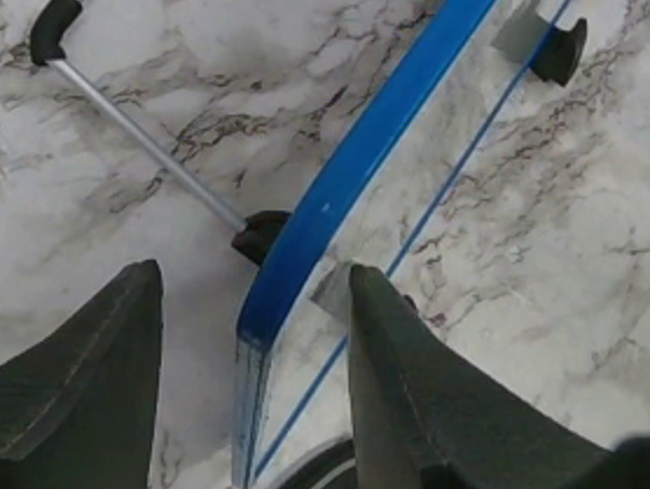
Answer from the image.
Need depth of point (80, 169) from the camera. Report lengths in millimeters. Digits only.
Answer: 307
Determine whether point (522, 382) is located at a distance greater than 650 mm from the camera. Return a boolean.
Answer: False
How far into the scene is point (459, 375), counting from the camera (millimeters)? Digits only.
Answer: 100
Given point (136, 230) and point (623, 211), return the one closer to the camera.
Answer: point (136, 230)
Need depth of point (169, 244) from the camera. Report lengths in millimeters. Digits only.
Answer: 317
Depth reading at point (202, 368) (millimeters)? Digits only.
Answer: 317
